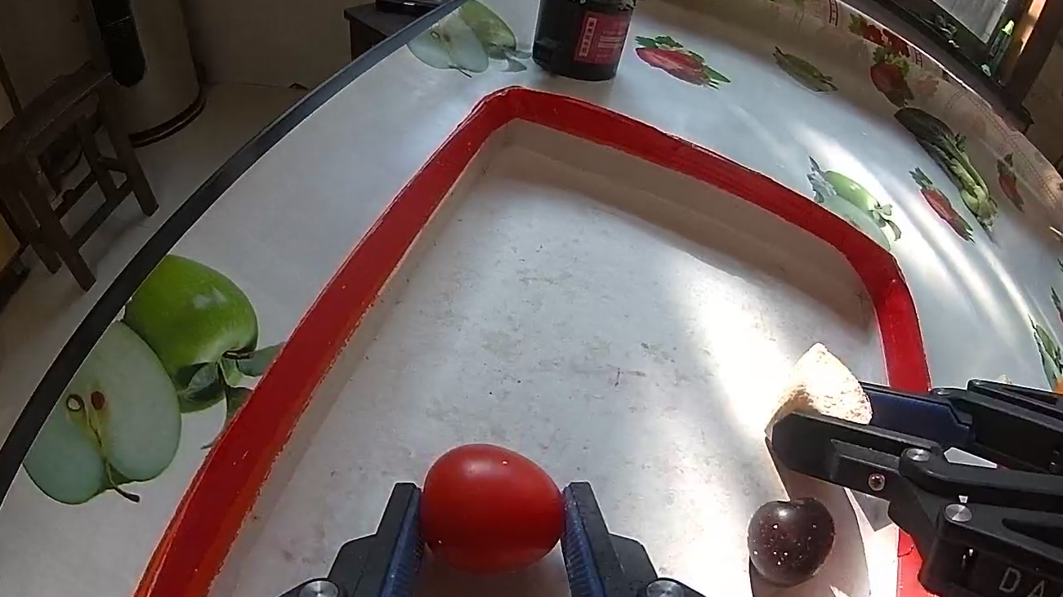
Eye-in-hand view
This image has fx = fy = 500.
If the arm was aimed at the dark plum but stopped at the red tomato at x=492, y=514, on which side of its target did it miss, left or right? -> left
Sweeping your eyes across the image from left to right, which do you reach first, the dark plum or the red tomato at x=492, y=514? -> the red tomato
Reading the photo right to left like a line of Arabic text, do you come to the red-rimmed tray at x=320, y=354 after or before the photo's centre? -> after
